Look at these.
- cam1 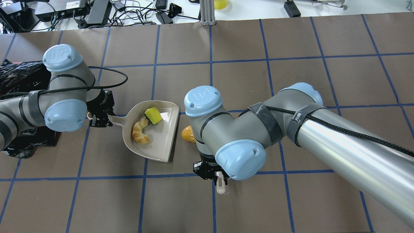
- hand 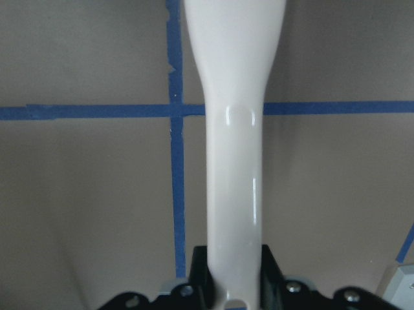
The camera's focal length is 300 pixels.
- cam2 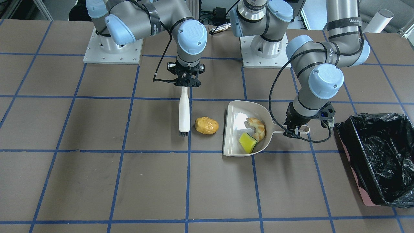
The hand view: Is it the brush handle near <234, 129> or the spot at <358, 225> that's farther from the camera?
The spot at <358, 225>
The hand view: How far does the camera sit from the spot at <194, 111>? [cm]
Approximately 22.0 centimetres
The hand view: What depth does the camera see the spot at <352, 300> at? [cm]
Approximately 10.2 centimetres
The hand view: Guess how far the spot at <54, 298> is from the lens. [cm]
Approximately 30.2 centimetres
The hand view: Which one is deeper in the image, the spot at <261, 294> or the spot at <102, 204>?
The spot at <102, 204>
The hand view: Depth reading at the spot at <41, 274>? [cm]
Approximately 28.5 centimetres
